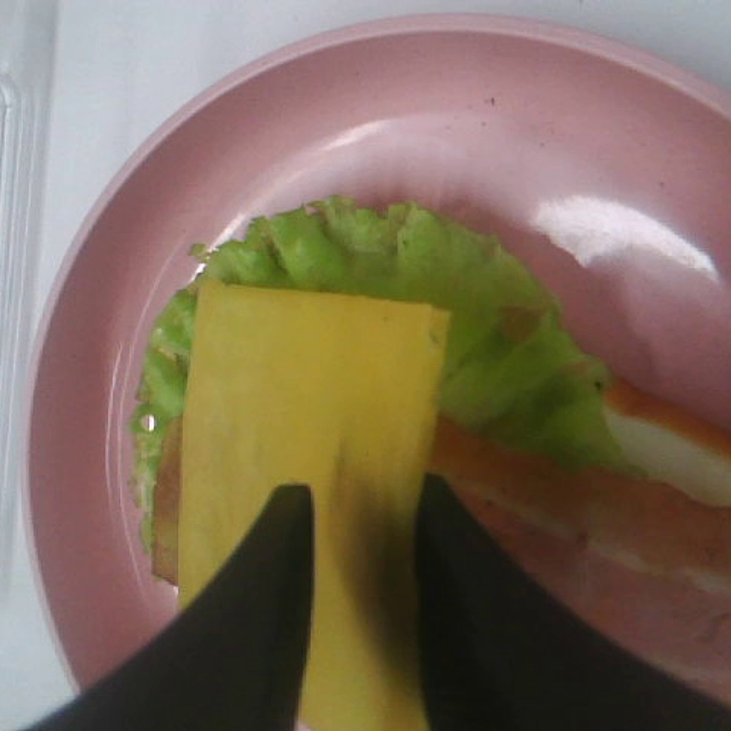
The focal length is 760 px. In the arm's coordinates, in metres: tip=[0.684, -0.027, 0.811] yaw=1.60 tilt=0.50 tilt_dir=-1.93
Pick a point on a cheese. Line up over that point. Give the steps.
Cheese: pixel (300, 396)
Spot straight below the gripper: (345, 533)
Error right in the image ≈ -0.014 m
Error up in the image ≈ 0.017 m
Image right, in the arm's axes = (cos(yaw), sin(yaw)) = (cos(1.60), sin(1.60)) = (-0.029, 1.000)
Image up, in the arm's axes = (-sin(yaw), cos(yaw)) = (-1.000, -0.029)
Move = error right × image right + error up × image up = -0.014 × (-0.029, 1.000) + 0.017 × (-1.000, -0.029) = (-0.017, -0.014) m
Target = tip + move = (0.684, -0.027) + (-0.017, -0.014) = (0.667, -0.041) m
Length of the move = √((-0.017)² + (-0.014)²) = 0.022 m
Lined up already (within 0.02 m)? 0.022 ≥ 0.02, so no
